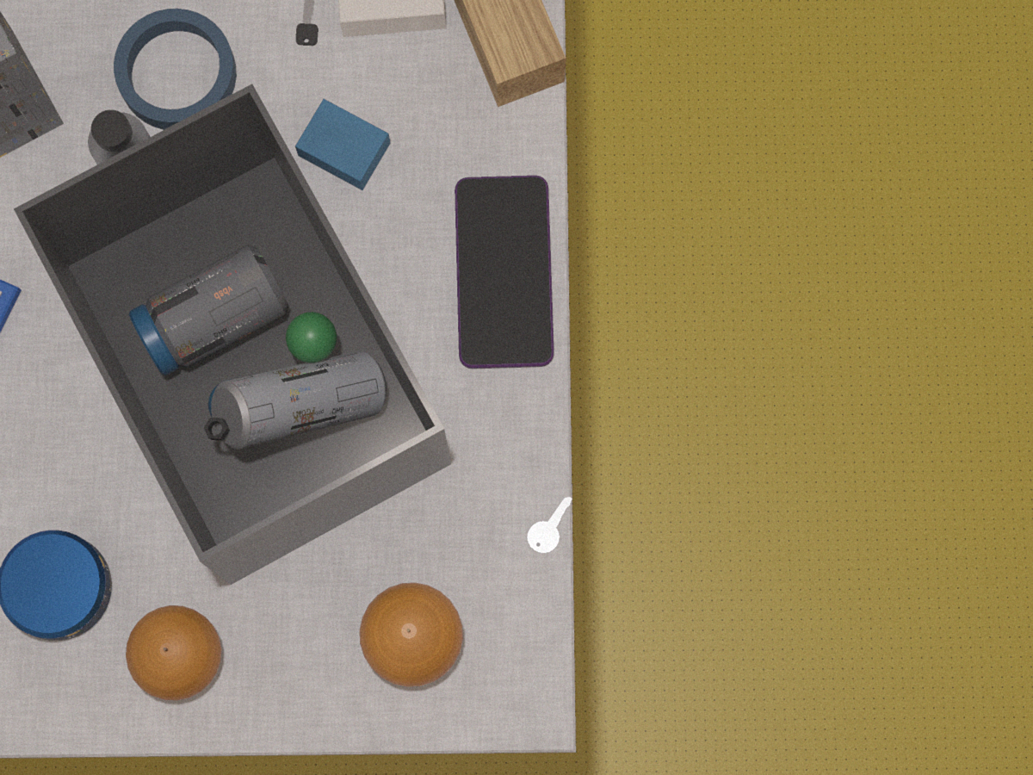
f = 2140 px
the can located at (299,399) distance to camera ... 1.6 m
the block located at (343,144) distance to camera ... 1.7 m
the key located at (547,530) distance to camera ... 1.7 m
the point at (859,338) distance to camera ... 2.6 m
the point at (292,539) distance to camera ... 1.7 m
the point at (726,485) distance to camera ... 2.5 m
